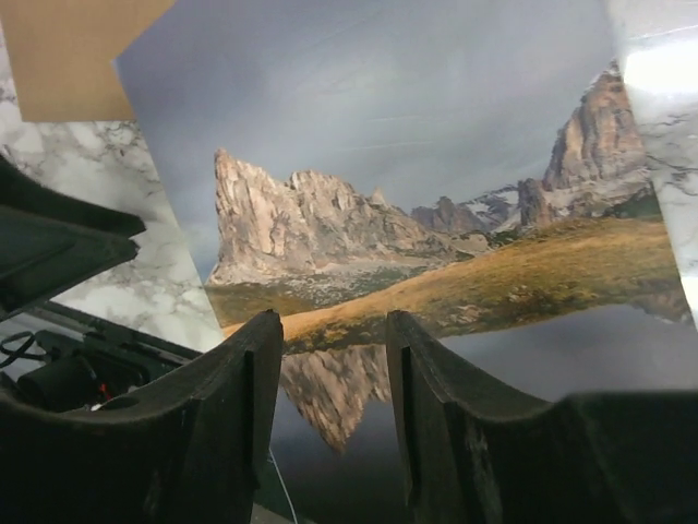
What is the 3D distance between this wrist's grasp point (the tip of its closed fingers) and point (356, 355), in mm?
151

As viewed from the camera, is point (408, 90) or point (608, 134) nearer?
point (608, 134)

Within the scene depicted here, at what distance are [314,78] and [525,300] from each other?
18.8 cm

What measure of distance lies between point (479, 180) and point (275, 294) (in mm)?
163

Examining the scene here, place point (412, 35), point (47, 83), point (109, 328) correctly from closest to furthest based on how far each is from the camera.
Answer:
point (412, 35) < point (47, 83) < point (109, 328)

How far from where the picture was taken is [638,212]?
0.695 ft

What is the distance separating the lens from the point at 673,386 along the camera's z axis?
0.226 m

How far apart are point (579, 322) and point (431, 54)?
0.172 metres

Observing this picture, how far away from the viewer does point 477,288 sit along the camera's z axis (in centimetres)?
24.9

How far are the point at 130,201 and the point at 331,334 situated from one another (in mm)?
233

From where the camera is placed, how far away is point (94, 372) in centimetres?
47.7

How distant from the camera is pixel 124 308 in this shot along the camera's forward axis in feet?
1.433

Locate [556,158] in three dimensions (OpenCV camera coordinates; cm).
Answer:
(10.7, -5.5, 22.3)

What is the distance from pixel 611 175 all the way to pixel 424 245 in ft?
0.350

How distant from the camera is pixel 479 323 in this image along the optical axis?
0.855ft

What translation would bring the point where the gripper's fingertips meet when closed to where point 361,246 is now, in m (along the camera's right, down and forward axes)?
(0.013, -0.032, 0.141)

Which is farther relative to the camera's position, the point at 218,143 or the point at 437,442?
the point at 218,143

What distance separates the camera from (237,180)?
32.5cm

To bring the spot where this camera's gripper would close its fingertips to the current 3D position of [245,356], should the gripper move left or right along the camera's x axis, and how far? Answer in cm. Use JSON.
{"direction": "left", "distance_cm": 1.9}

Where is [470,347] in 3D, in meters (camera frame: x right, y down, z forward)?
(0.076, 0.053, 0.272)

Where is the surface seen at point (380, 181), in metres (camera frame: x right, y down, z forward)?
(0.018, -0.052, 0.272)

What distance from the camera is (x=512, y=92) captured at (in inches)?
8.84

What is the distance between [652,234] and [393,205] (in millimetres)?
140

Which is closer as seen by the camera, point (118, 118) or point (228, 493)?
point (228, 493)

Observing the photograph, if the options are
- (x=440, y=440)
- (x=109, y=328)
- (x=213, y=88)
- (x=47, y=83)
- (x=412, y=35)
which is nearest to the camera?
(x=440, y=440)

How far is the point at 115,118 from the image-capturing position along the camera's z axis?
0.366 meters

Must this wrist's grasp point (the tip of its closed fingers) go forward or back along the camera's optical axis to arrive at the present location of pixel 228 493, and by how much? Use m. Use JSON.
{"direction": "back", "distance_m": 0.064}
